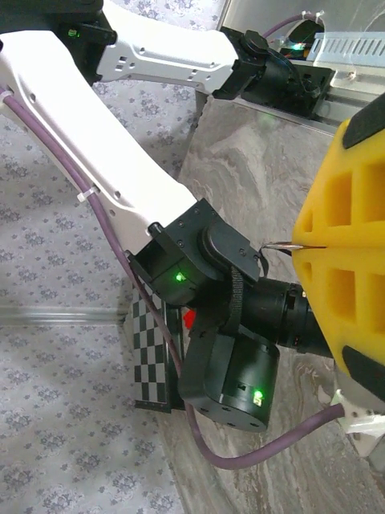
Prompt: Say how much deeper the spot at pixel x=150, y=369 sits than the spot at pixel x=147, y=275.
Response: 45.5 cm

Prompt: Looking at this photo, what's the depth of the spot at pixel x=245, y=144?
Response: 59.1 cm

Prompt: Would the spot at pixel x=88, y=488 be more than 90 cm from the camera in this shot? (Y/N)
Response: N

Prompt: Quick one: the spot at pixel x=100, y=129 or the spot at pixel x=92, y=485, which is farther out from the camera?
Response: The spot at pixel x=92, y=485

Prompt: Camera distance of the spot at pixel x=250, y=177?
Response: 57.1 cm

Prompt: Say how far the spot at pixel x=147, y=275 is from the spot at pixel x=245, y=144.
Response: 41.6 cm

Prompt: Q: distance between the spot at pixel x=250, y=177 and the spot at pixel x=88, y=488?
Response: 67.6 cm

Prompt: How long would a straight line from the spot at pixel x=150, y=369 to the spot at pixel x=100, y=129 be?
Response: 60.0 cm

